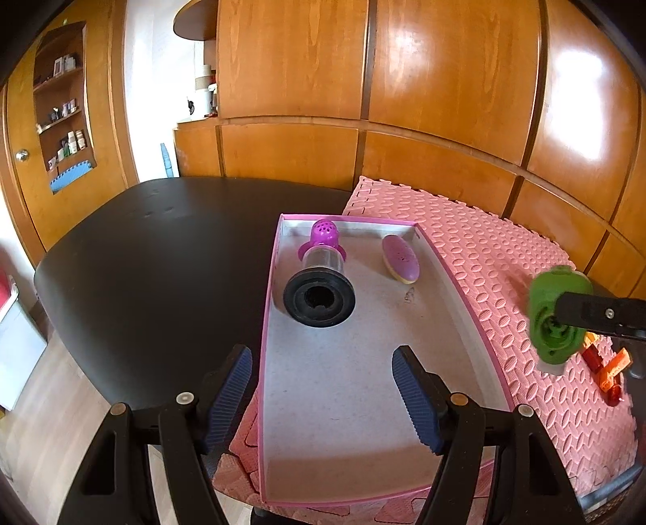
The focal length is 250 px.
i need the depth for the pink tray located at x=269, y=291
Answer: 211 mm
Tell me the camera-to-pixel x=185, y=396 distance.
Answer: 71 mm
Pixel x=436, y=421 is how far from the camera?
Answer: 64 mm
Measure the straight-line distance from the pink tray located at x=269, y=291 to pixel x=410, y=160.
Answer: 455 mm
